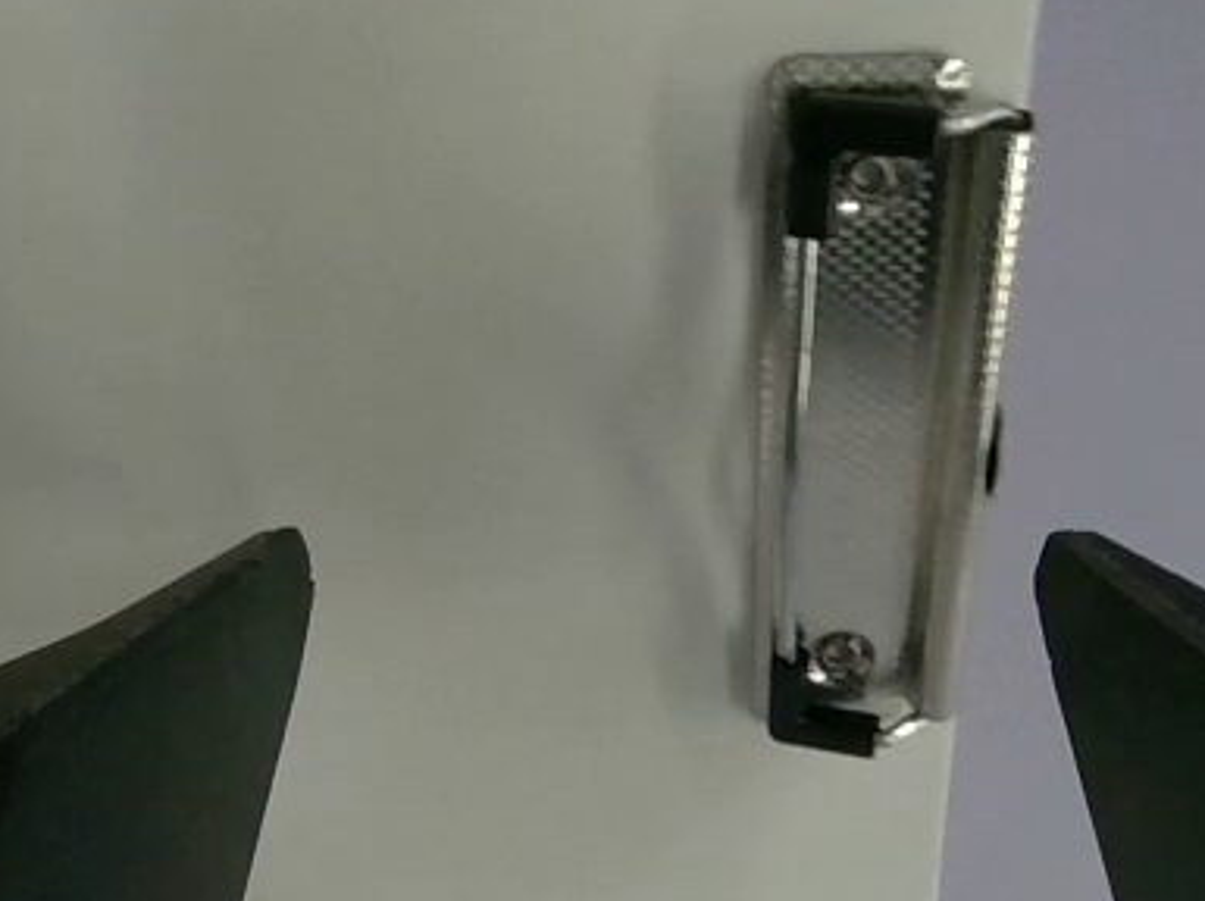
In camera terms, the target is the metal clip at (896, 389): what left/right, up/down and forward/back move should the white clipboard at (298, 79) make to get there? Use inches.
Right: 2.6 in, down: 1.3 in, forward: 0.9 in.
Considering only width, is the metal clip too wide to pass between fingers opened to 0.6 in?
Yes.
